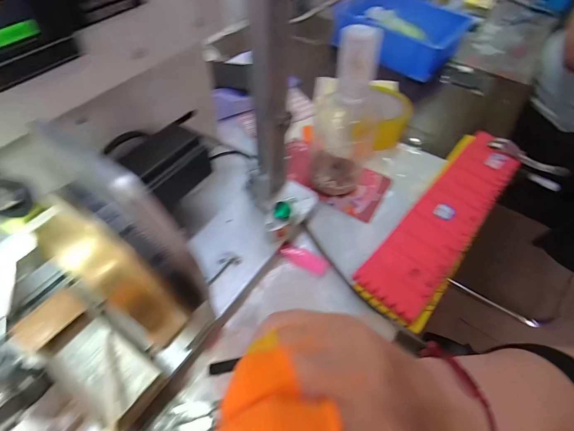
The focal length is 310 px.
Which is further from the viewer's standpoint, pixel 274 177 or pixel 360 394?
pixel 274 177

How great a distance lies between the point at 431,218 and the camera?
389 mm

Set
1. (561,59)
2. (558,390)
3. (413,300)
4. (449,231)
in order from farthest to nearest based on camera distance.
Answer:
1. (561,59)
2. (449,231)
3. (413,300)
4. (558,390)

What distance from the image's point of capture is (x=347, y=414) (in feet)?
0.313

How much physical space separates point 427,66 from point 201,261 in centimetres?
54.4

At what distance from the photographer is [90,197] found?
0.549 ft

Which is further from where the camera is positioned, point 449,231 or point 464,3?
point 464,3

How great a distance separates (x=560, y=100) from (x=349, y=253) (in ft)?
1.913

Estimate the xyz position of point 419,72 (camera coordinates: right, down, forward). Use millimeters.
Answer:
(255, -275, 602)

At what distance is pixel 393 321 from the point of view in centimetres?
32.6

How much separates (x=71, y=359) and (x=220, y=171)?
266 mm

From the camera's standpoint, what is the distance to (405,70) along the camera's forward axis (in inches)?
24.19

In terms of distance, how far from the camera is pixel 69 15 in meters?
0.201

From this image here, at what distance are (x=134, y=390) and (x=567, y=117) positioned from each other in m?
0.834

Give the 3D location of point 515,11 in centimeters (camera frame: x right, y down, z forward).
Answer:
(59.9, -53.3, 82.0)

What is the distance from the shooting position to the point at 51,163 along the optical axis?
196 millimetres

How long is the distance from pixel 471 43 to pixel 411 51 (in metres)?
0.259

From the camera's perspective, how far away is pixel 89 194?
168 millimetres

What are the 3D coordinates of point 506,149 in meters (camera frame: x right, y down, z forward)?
(0.325, -0.097, 0.463)

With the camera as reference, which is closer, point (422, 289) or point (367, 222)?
point (422, 289)

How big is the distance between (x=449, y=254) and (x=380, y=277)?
0.092 metres

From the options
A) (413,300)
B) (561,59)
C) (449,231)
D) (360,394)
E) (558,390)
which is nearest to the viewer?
(360,394)

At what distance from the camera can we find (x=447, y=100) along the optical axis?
580 millimetres
